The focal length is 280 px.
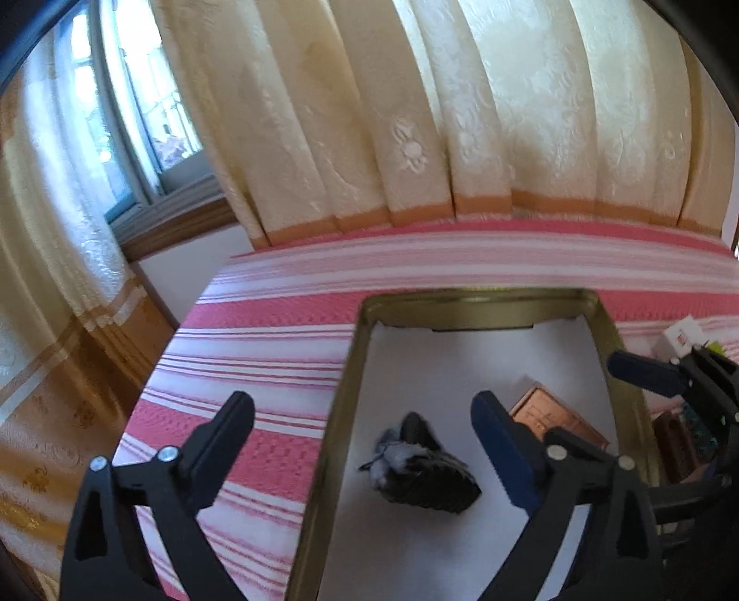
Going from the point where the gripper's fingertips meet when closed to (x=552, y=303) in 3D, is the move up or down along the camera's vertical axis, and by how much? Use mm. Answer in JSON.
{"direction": "up", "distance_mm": 45}

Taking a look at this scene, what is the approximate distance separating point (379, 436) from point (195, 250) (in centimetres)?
57.0

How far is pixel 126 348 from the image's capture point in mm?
588

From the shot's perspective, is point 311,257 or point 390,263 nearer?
point 390,263

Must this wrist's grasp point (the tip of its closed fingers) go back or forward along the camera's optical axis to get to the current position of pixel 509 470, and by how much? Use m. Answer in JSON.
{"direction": "back", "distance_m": 0.059}

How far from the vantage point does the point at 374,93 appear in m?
0.258

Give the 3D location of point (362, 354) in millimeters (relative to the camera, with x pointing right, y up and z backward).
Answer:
(1, -30, -219)

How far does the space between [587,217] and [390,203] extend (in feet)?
1.072

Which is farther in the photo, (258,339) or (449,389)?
(258,339)

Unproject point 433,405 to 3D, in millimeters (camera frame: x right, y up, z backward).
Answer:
(52, -64, -191)

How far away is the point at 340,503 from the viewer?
0.152 metres

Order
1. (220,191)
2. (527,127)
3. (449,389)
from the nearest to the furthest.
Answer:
1. (449,389)
2. (527,127)
3. (220,191)

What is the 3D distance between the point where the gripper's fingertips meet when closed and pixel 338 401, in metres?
0.042

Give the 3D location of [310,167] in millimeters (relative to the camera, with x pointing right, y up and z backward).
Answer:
(-70, 204, -343)

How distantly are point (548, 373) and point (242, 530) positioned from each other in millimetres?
262

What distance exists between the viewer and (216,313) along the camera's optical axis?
354 mm

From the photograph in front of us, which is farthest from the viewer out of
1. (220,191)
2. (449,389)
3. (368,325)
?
(220,191)

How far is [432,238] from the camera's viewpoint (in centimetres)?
36.4

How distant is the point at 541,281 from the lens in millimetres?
263

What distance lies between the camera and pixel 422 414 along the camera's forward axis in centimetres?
18.8

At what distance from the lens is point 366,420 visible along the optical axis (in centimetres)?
19.3

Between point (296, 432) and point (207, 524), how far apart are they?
0.115 m

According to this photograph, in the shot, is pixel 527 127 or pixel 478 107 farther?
pixel 527 127

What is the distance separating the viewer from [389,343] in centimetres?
23.5

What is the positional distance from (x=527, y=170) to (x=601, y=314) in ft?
0.876

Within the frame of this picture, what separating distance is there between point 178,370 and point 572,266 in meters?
0.496

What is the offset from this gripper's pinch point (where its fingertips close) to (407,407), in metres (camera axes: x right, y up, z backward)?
(0.033, -0.031, -0.064)
